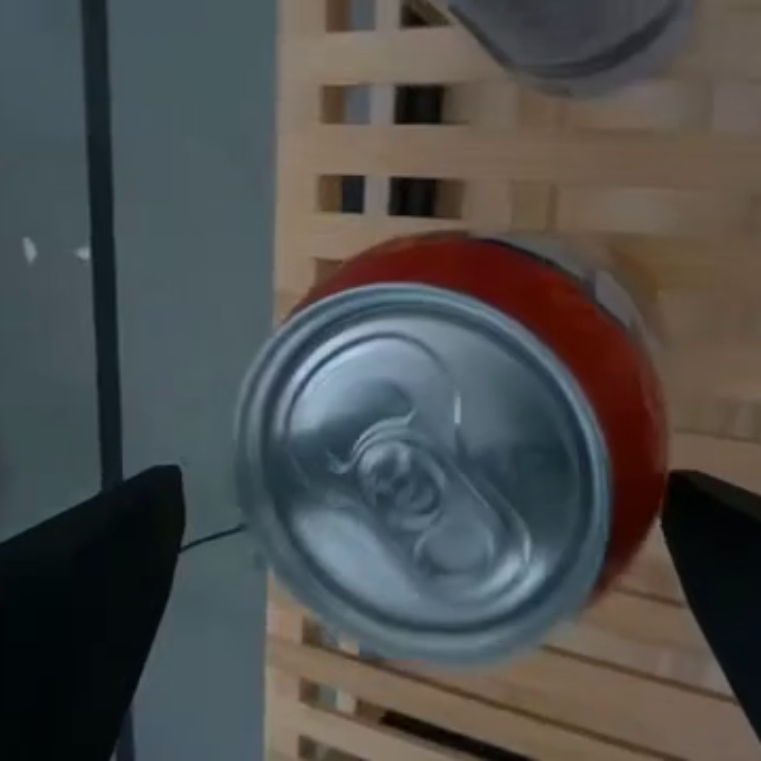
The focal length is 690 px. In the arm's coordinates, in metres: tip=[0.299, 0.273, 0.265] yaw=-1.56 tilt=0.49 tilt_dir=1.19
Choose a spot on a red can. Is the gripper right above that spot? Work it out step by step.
Red can: at (438, 476)
Where the gripper would land: (444, 506)
Gap right in the image: about 0.006 m
Gap up in the image: about 0.011 m
Image right, in the arm's axes = (cos(yaw), sin(yaw)) = (cos(-1.56), sin(-1.56)) = (0.011, -1.000)
Image up, in the arm's axes = (-sin(yaw), cos(yaw)) = (1.000, 0.011)
Move = gap right * image right + gap up * image up = 0.006 * (0.011, -1.000) + 0.011 * (1.000, 0.011) = (0.011, -0.006) m
Target = tip + move = (0.299, 0.273) + (0.011, -0.006) = (0.310, 0.267) m
Length of the move = sqrt(0.011^2 + (-0.006)^2) = 0.013 m
Lined up (within 0.02 m)? 0.013 < 0.02, so yes
